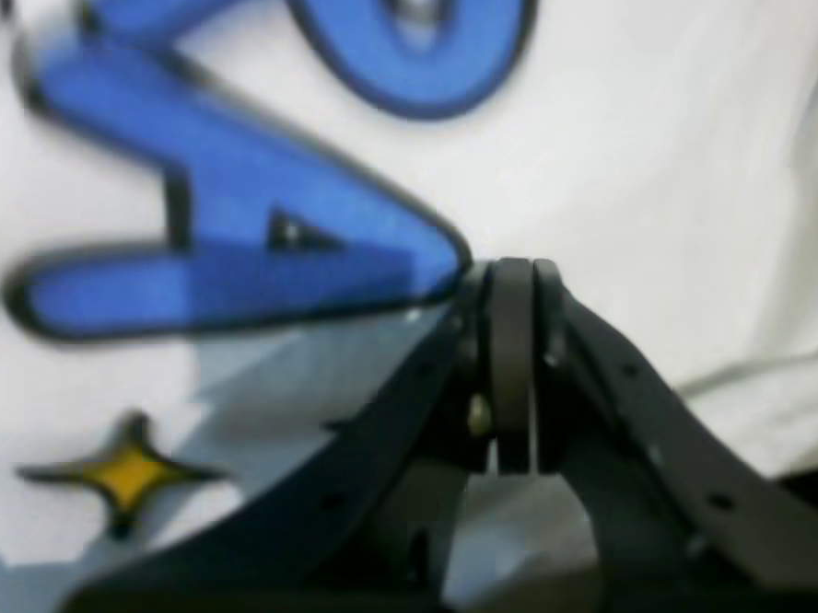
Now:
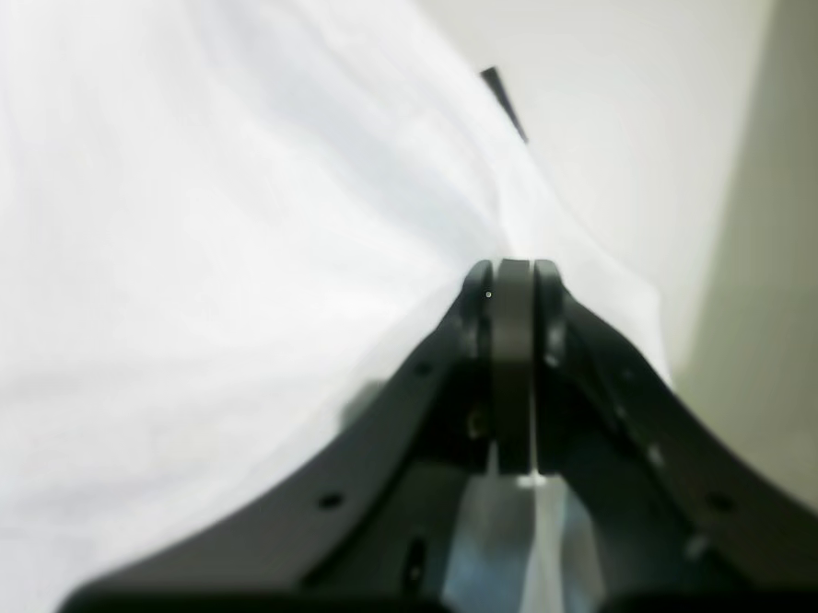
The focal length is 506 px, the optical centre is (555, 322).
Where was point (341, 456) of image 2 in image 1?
on the gripper
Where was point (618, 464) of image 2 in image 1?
on the gripper
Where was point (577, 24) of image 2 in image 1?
out of view
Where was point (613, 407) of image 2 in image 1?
on the gripper
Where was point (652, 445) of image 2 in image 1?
on the gripper
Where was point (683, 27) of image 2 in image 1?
out of view
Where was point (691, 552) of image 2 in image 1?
on the gripper
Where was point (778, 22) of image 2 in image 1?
out of view
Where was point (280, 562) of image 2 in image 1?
on the gripper
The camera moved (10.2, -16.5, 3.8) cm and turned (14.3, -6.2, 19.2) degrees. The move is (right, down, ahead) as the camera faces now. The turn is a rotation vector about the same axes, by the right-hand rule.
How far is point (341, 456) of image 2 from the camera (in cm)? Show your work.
Match in image 1: it moves with the camera, so can't triangulate
Depth by eye ≈ 6.6 cm
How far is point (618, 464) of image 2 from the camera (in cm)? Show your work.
Match in image 1: it moves with the camera, so can't triangulate
Depth by eye ≈ 7.3 cm
